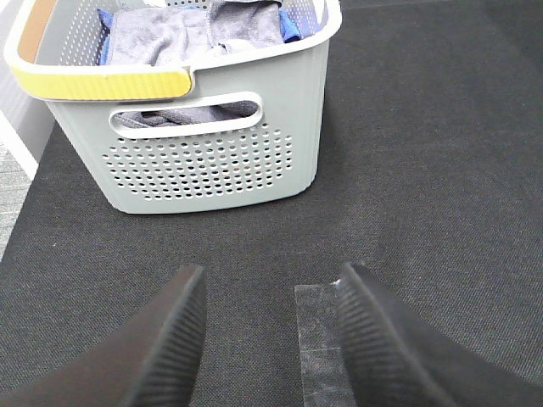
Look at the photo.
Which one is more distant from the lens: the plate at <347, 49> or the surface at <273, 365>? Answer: Can't see any plate
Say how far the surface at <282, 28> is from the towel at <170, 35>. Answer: 138 millimeters
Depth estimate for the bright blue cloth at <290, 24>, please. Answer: 537 millimeters
